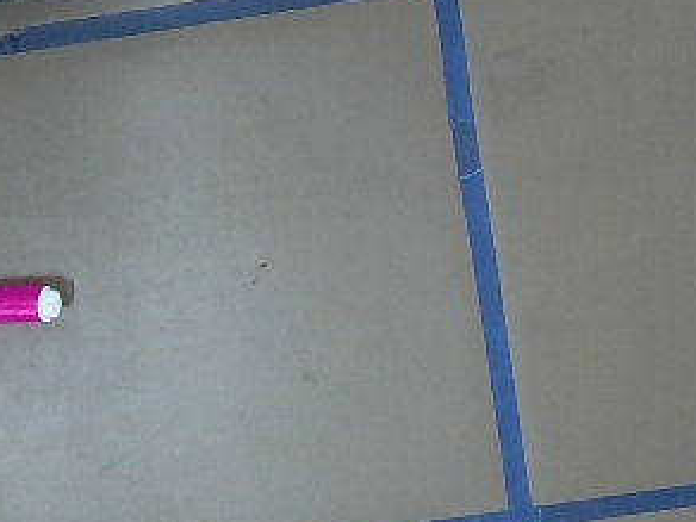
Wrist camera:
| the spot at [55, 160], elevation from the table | 0.0 cm |
